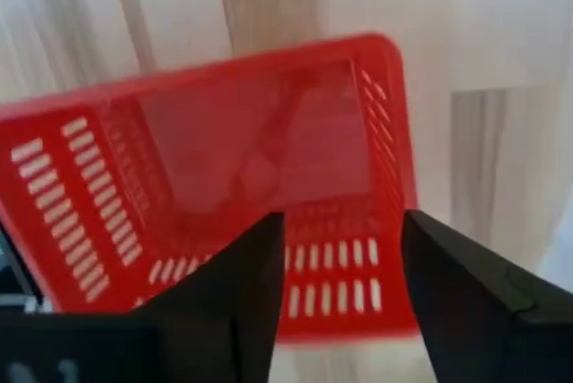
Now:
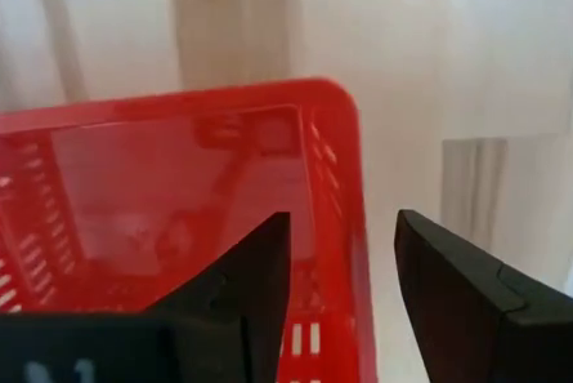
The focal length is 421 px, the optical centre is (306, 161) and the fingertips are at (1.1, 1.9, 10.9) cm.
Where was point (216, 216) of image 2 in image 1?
[277, 155]
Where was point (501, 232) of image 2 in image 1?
[503, 172]
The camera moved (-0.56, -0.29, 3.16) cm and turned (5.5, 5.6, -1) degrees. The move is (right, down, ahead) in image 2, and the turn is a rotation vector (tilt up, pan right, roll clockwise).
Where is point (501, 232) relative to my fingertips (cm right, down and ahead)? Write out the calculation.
Match in image 1: (503, 172)
Lens distortion: small
Without the rotation = (503, 172) rotated by (-5.5, -5.6, 1) degrees = (456, 214)
Parallax in x = 456 - 501 = -45 px
Pixels from centre = 456 - 306 = 150 px
Depth = (focal length * move right - pixels from centre * move ahead) / parallax = (421 * (-0.56) - 150 * 3.16) / (-45) = (-235.76 - 474) / (-45) = -709.76 / (-45) = 15.8 cm
Right of the camera = (x - centre x) * depth / focal length = (501 - 306) * 15.8 / 421 = 7.3 cm
Down from the camera = (y - centre y) * depth / focal length = (232 - 161) * 15.8 / 421 = 2.7 cm
From the fingertips = (right, down, depth) - fingertips = (7.3, 2.7, 15.8) - (1.1, 1.9, 10.9) = (6.2, 0.8, 4.9) cm
Would closing now pinch that exact spot? no
